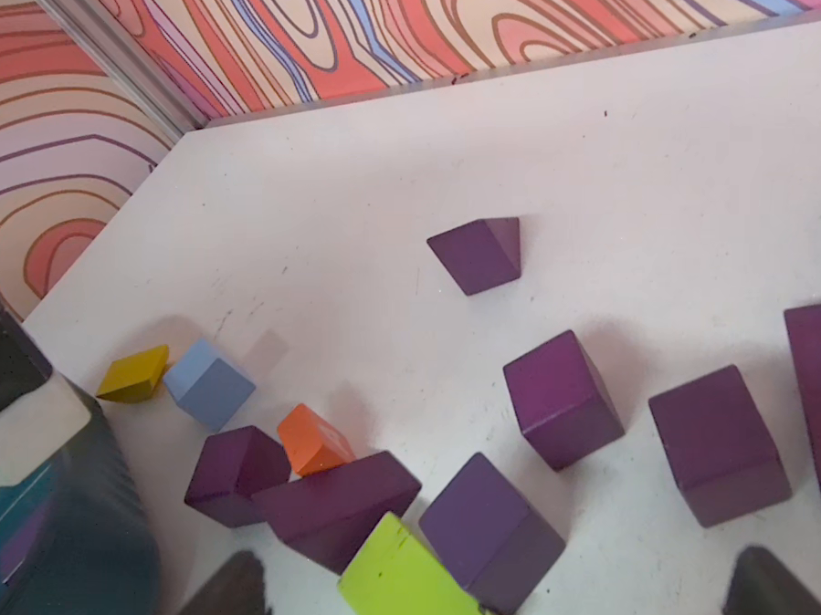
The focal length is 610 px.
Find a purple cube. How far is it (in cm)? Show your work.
Position in the image: (722, 454)
Endpoints: (671, 467), (766, 428)
Size in the image = √((766 - 671)² + (467 - 428)²) = 103 px
Actual size ≈ 2.9 cm
Depth = focal length · actual size / size in the image = 610 · 2.9 / 103 = 17.2 cm
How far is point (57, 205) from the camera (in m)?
0.645
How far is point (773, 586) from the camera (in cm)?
8.4
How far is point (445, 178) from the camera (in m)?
0.391
